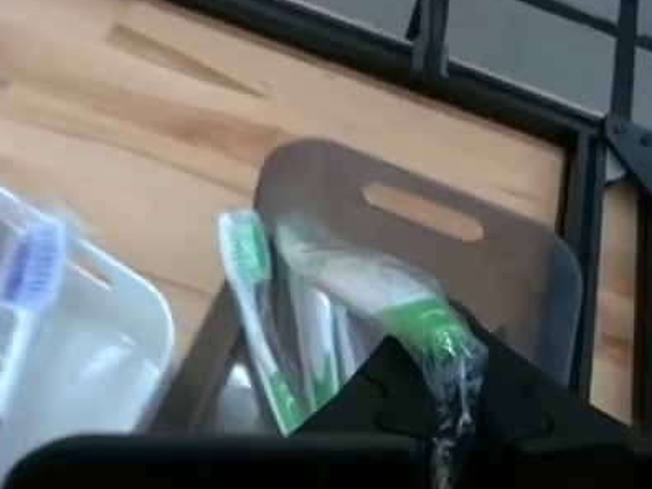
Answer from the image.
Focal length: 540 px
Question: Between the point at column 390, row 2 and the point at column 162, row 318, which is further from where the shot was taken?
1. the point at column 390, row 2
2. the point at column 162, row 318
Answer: 1

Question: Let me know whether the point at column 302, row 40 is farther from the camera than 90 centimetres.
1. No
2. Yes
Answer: 1

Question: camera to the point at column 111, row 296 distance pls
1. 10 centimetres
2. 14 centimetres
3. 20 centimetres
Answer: 3

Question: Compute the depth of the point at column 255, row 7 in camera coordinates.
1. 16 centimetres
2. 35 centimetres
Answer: 2

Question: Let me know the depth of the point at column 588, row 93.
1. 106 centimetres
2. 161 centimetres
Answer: 2

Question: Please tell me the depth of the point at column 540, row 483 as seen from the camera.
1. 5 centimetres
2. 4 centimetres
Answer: 1

